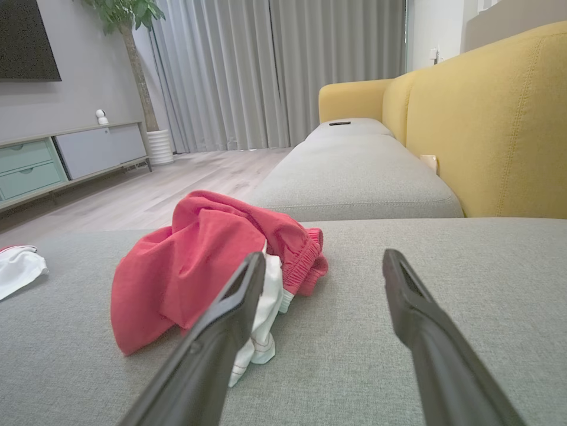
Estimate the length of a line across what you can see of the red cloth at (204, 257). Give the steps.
True size: about 15.9 cm
Opposite edges: (111, 289), (301, 226)
Size in the image = sqrt((301 - 111)^2 + (289 - 226)^2) = 200 px
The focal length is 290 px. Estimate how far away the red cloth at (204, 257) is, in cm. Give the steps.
Depth = focal length * true size / size in the image = 290 * 15.9 / 200 = 23.1 cm
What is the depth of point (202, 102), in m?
3.71
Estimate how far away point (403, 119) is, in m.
1.64
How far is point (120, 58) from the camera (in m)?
3.00
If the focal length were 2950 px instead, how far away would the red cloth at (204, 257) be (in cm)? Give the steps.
Depth = focal length * true size / size in the image = 2950 * 15.9 / 200 = 234.5 cm
